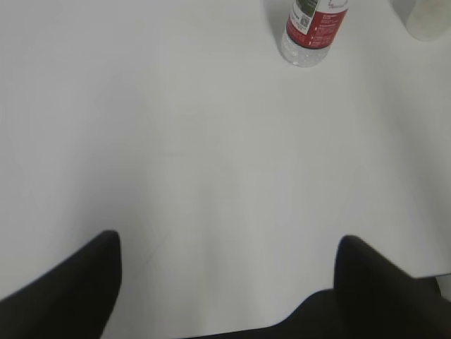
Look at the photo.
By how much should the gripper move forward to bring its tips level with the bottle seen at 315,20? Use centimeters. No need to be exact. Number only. 29
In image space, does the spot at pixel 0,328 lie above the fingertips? no
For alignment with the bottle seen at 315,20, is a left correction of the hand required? no
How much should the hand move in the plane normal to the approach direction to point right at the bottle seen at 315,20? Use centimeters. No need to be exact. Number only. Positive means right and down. 9, -8
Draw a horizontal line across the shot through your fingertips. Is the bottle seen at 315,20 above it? yes
